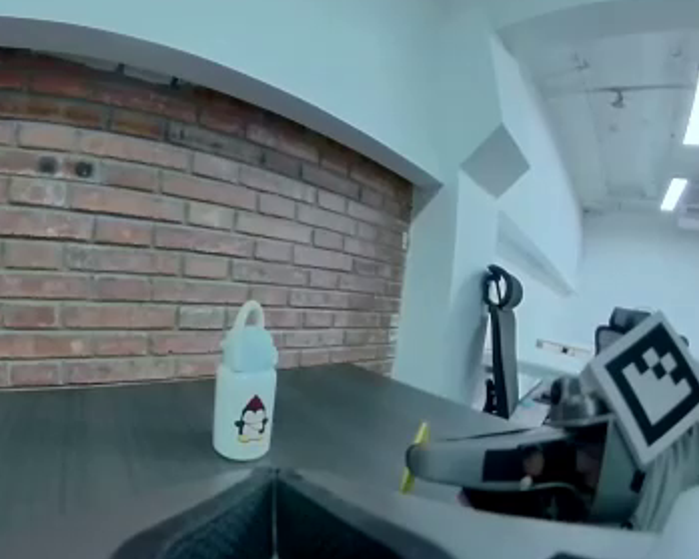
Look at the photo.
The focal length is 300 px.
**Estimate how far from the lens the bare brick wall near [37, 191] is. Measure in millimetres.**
367

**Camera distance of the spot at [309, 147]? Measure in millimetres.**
832

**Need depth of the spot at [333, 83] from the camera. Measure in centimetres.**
71.2

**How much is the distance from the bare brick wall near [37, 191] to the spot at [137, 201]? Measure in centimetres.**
19.8

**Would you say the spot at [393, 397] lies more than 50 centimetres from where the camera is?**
Yep

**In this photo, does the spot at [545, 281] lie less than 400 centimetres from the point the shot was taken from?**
Yep

